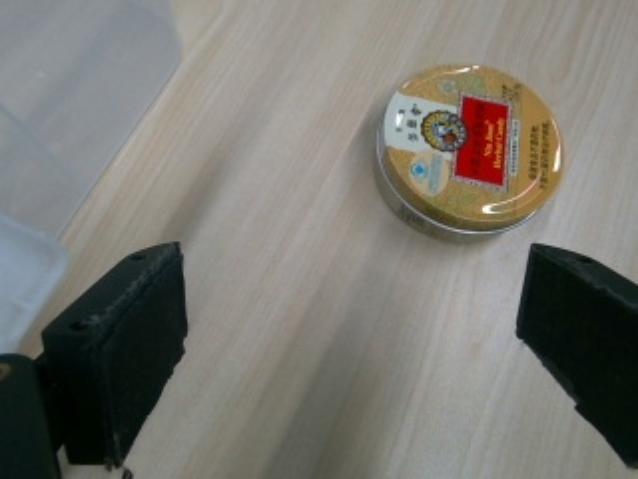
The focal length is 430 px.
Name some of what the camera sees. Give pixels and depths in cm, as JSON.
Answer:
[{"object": "tin", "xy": [469, 150], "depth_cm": 16.2}]

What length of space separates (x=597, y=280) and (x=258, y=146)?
14.0 centimetres

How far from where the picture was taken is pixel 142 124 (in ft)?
0.605

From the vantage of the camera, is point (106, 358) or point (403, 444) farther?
point (403, 444)

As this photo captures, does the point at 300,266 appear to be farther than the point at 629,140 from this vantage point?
No

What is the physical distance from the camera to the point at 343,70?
20.0 cm

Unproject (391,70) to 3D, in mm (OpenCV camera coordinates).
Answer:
(34, -79, 202)

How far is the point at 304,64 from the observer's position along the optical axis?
0.200 metres

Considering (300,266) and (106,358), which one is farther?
(300,266)

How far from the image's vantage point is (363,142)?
189 mm

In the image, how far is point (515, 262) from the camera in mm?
176

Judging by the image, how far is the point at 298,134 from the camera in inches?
7.39

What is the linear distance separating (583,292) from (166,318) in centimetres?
7.8

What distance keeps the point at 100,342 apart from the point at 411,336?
0.401ft

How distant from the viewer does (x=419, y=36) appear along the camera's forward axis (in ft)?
0.689

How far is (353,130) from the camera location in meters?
0.190

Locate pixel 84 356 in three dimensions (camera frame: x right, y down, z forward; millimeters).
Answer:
(-34, 17, 62)

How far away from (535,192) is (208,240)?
0.408ft
